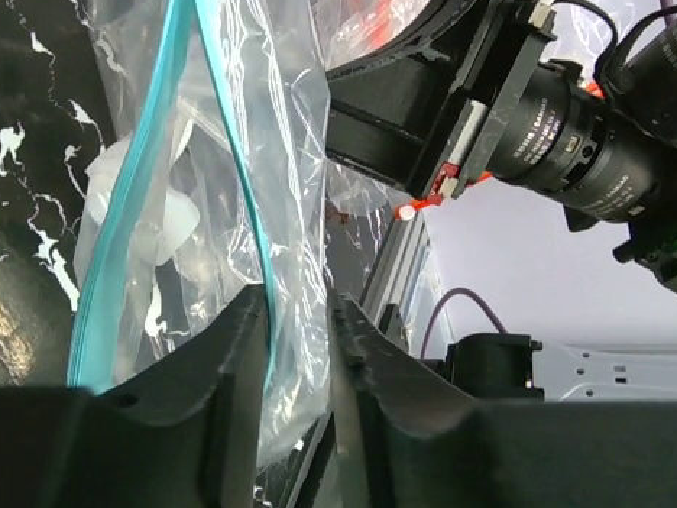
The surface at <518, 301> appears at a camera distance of eighty-four centimetres.
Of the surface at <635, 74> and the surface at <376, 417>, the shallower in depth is the surface at <376, 417>.
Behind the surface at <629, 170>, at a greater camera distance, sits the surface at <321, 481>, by seventeen centimetres.
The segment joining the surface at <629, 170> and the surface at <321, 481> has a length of thirty-two centimetres.
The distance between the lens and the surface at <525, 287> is eighty-two centimetres.
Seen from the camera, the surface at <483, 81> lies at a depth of twenty-five centimetres.
